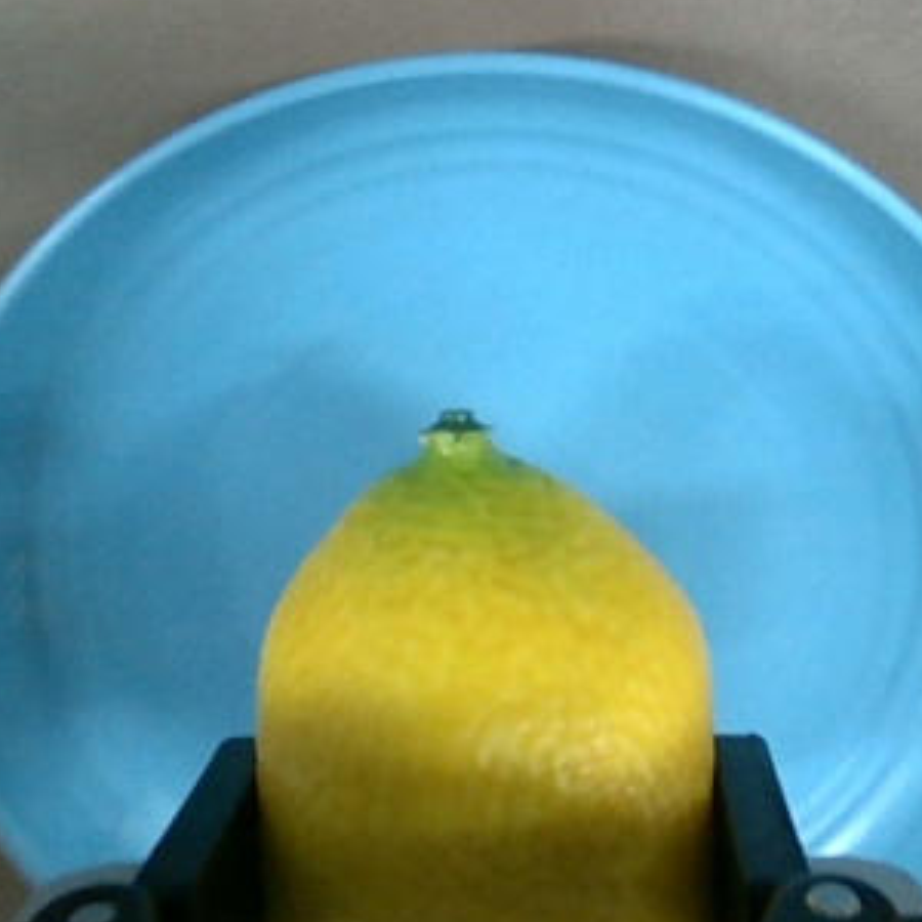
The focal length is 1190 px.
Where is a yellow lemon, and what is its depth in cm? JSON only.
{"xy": [487, 779], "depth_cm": 12.6}
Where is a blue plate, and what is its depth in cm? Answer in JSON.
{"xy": [871, 437], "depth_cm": 20.8}
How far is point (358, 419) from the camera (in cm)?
21.4
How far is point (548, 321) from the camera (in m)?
0.207
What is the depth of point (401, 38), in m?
0.201
